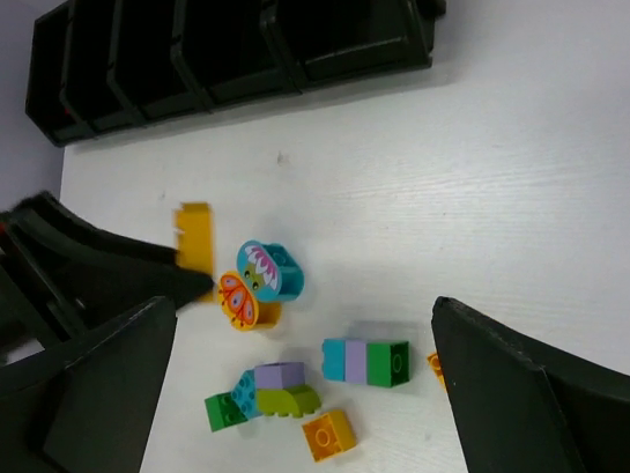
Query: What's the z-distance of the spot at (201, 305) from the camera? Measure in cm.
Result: 49.2 centimetres
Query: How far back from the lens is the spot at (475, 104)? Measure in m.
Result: 0.337 metres
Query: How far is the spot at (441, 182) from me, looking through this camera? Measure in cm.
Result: 34.6 centimetres
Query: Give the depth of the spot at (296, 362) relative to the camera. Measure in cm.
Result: 39.8 centimetres
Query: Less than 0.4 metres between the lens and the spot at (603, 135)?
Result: Yes
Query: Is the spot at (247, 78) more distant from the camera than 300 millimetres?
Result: Yes
